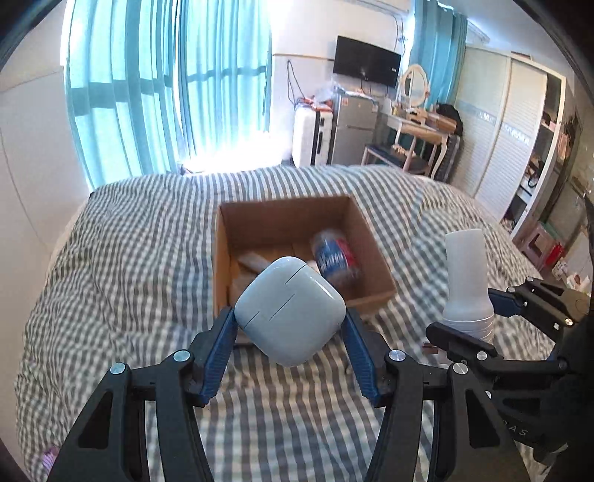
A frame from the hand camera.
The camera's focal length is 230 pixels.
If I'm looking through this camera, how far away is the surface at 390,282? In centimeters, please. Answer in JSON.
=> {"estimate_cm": 27.3}
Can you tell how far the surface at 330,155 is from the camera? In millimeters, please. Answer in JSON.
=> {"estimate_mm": 1971}
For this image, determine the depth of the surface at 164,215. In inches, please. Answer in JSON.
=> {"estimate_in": 18.6}
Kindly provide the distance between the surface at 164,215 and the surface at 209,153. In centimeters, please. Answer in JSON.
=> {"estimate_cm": 208.1}
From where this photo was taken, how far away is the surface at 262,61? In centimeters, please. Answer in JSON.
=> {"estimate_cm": 162.4}
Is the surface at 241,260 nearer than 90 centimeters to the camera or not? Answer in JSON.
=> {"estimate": true}
